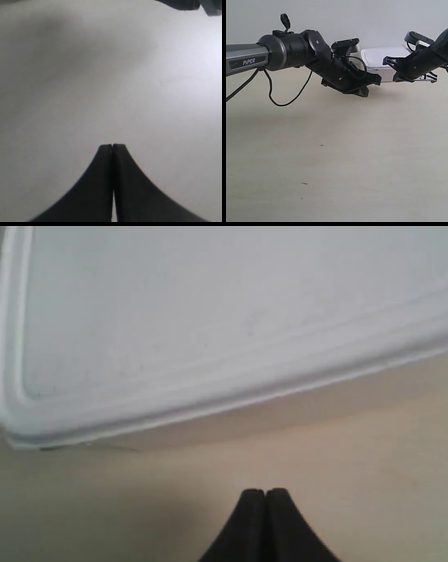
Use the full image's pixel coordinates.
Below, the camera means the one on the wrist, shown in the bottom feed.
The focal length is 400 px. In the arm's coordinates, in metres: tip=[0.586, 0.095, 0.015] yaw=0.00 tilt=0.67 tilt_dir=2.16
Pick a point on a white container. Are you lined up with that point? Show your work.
White container: pixel (246, 308)
Spot straight below the gripper: (313, 511)
Gap right in the picture ≈ -0.005 m
Gap up in the picture ≈ 0.065 m
Picture right, in the arm's axes = (cos(yaw), sin(yaw)) = (cos(0.00), sin(0.00)) = (1.000, 0.000)
Picture up, in the arm's axes = (-sin(yaw), cos(yaw)) = (0.000, 1.000)
Move = gap right × picture right + gap up × picture up = -0.005 × (1.000, 0.000) + 0.065 × (0.000, 1.000) = (-0.005, 0.065) m
Goal = tip + move = (0.586, 0.095) + (-0.005, 0.065) = (0.581, 0.160) m
Distance to move = √((-0.005)² + 0.065²) = 0.065 m
Lined up (within 0.02 m)? 0.065 ≥ 0.02, so no
